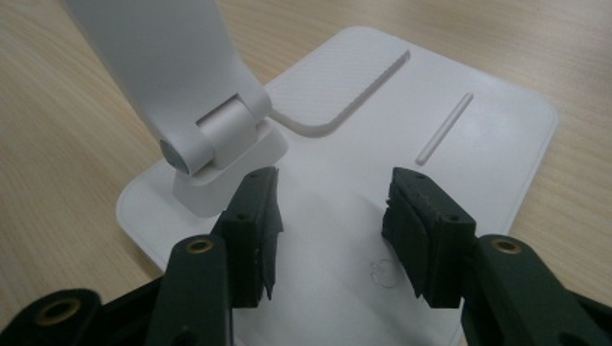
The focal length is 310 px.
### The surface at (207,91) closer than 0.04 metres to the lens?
nope

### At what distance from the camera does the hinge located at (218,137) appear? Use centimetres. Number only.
10.3

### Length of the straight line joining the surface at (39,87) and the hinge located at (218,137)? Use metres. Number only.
0.168

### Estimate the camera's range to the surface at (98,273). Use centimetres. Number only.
11.8

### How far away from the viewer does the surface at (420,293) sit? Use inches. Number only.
2.9

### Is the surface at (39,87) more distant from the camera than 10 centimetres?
yep

